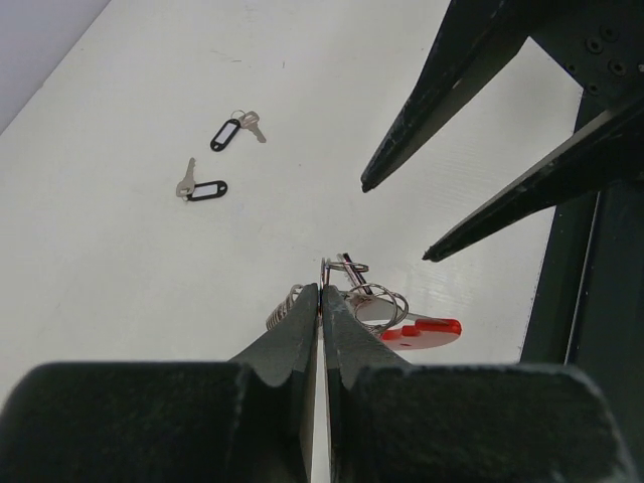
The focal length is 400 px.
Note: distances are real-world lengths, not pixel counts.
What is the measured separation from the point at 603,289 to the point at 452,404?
379mm

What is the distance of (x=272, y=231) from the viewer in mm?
410

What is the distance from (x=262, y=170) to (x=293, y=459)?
40.4 centimetres

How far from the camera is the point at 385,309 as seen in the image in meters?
0.166

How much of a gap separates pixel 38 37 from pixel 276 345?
2.245ft

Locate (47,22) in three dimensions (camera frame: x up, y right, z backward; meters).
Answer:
(0.320, -0.393, -0.556)

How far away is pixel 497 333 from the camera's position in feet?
1.100

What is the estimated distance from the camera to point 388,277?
0.370 m

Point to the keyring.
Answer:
(369, 290)

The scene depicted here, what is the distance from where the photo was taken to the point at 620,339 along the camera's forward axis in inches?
12.42

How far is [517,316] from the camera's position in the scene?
1.112 ft

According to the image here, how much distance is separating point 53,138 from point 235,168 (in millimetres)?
274

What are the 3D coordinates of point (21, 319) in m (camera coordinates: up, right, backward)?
(-0.077, -0.324, -0.418)

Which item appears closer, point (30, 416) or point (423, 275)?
point (30, 416)

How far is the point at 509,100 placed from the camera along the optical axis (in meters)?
0.427

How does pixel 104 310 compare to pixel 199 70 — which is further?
pixel 199 70

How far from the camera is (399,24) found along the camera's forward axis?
49.9 centimetres

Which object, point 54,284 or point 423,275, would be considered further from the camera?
point 54,284
